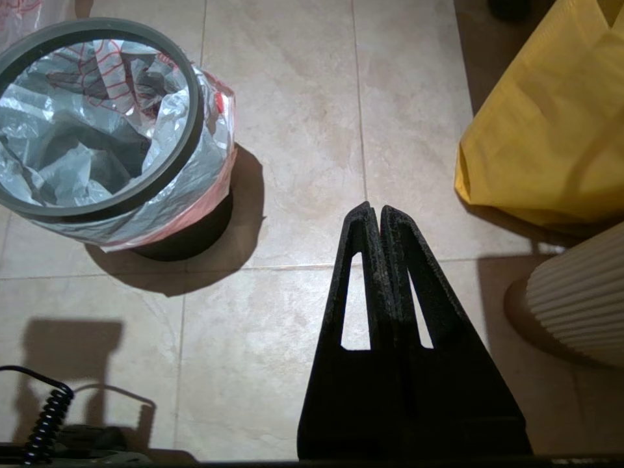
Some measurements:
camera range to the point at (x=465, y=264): 26 in
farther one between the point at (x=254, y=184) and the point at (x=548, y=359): The point at (x=254, y=184)
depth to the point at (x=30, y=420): 25 in
